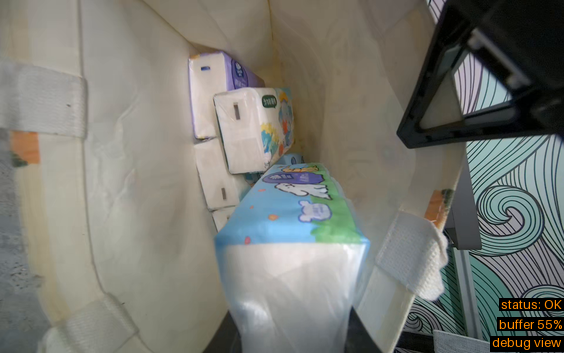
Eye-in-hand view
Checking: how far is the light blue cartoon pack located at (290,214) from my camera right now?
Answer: Roughly 7.3 cm.
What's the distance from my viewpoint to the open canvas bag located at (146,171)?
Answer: Roughly 17.6 cm.
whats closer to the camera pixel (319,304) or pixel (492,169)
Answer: Pixel (319,304).
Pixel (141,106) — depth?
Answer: Roughly 17.4 cm.
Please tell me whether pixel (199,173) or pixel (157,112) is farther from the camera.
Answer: Pixel (199,173).
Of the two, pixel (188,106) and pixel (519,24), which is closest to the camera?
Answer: Pixel (519,24).
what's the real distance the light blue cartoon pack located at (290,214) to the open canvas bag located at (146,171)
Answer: Roughly 16.4 cm.
